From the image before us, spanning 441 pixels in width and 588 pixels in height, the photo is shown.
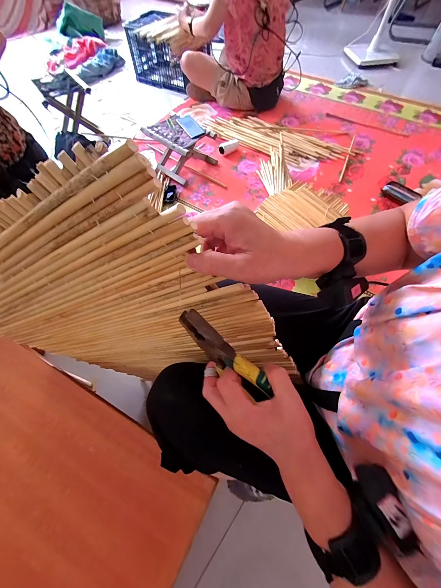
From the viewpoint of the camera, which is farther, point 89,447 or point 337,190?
point 337,190

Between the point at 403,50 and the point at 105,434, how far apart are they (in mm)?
2838

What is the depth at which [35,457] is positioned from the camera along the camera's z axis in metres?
0.436

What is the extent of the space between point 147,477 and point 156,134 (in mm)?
1203

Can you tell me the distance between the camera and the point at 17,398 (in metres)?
0.481

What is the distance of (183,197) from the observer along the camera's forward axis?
3.495ft

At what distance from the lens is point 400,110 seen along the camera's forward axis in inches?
53.43

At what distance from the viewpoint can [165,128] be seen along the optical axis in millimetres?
1019

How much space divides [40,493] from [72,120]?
154.8 centimetres

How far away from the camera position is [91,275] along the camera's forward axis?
25.4cm

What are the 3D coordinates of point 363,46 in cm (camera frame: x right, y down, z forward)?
(101.5, -176.0, 160.7)

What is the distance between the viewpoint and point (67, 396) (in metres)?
0.479

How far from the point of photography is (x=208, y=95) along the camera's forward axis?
1.383m

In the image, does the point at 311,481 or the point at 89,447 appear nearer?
the point at 311,481

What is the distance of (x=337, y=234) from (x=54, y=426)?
1.996ft

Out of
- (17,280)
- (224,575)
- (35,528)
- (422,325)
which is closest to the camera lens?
(422,325)

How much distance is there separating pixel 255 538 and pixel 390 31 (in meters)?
3.073

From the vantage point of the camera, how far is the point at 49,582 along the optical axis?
1.189 ft

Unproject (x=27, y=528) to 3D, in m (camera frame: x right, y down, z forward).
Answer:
(-0.329, 0.401, 0.386)

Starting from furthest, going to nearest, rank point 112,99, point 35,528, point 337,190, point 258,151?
1. point 112,99
2. point 258,151
3. point 337,190
4. point 35,528

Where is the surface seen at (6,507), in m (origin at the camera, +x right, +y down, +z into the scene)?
(-0.375, 0.374, 0.397)

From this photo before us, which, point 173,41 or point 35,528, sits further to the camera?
point 173,41

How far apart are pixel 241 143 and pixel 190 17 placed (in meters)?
0.687
